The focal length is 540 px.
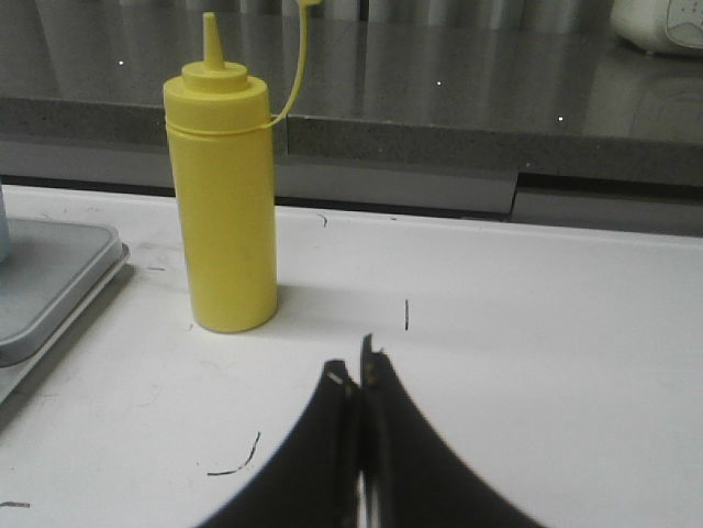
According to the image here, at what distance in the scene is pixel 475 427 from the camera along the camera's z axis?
321mm

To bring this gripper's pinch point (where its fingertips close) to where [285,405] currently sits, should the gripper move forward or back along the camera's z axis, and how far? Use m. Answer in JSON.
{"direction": "forward", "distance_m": 0.213}

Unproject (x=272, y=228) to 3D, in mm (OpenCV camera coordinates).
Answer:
(-51, -16, 369)

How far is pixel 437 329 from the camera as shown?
0.398 metres

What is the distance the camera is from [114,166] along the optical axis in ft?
1.841

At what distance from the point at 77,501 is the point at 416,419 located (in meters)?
0.254

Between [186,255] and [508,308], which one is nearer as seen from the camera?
[186,255]

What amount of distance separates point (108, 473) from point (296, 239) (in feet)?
0.862

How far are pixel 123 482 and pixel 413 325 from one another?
0.214m

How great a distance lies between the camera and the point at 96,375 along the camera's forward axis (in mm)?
342

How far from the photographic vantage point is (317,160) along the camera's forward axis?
0.537 meters

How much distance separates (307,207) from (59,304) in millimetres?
280

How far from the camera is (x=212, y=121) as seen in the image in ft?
0.997

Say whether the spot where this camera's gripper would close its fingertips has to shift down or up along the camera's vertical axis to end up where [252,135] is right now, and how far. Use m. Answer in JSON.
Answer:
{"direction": "up", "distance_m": 0.100}

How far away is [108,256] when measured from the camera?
1.316ft

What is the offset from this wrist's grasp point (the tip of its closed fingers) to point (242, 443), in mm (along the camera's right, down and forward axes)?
(-62, 76, 188)

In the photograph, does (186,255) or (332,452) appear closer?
(332,452)

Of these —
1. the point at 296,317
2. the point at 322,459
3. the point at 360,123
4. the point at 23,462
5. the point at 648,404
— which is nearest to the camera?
the point at 322,459

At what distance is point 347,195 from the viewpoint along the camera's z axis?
1.825 ft

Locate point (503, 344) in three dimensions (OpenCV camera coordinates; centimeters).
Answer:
(11.1, 6.7, 38.6)

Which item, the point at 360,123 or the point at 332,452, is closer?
the point at 332,452

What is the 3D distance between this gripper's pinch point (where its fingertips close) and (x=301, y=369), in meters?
0.248

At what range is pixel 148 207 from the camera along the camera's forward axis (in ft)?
1.776

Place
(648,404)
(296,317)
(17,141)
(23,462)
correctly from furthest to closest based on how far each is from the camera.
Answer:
(17,141), (296,317), (648,404), (23,462)

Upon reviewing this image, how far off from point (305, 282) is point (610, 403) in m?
0.234

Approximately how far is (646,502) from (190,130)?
31.5 centimetres

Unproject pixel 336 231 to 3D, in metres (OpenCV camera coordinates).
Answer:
(-0.011, -0.019, 0.516)
